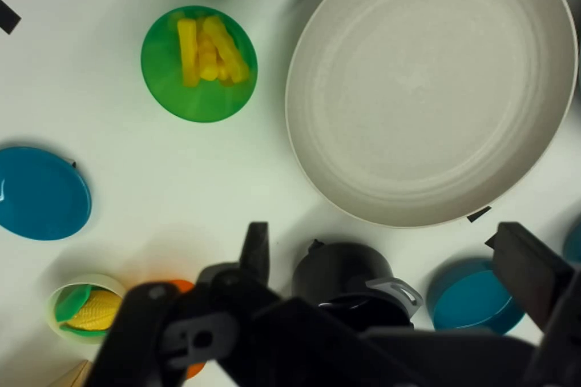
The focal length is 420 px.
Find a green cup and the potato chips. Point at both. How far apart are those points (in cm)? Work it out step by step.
Green cup: pixel (177, 93), depth: about 30.7 cm
Potato chips: pixel (208, 49), depth: about 31.0 cm
Gap across the image: about 3.9 cm
Depth gap = 31.0 - 30.7 = 0.3 cm
Distance = sqrt(gap across the image^2 + depth gap^2) = sqrt(3.9^2 + 0.3^2) = 3.9 cm
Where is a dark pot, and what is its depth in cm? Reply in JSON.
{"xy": [331, 267], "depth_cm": 39.3}
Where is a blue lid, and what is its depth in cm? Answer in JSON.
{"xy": [33, 195], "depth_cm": 39.2}
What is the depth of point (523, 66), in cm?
37.5
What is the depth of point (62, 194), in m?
0.39
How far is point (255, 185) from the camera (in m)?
0.41
